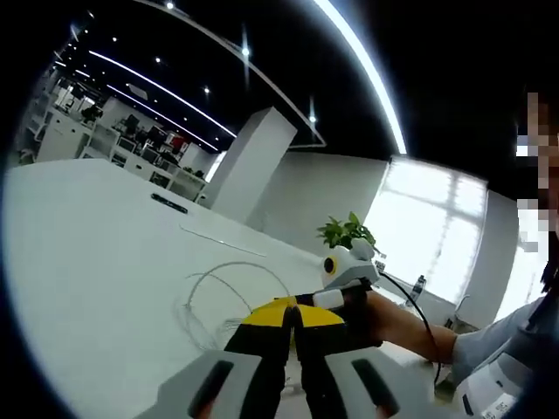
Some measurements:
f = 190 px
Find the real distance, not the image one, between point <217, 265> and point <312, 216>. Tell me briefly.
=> Measured point to point, point <217, 265> and point <312, 216> are 257.0 centimetres apart.
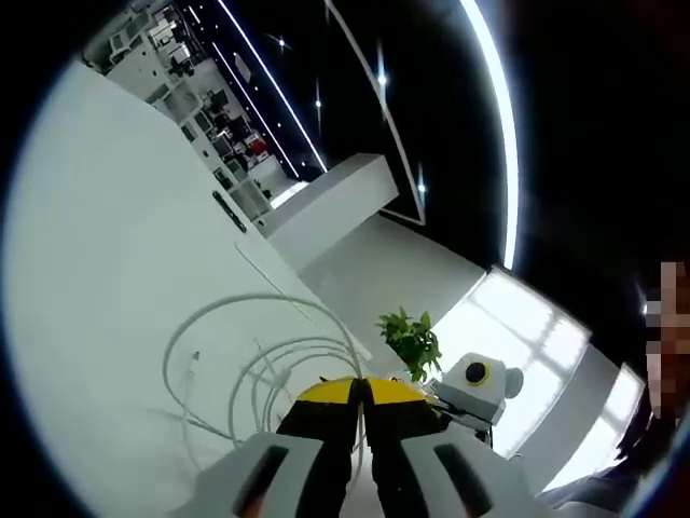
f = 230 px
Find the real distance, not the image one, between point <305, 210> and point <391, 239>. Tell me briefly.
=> Measured point to point, point <305, 210> and point <391, 239> are 143.2 centimetres apart.
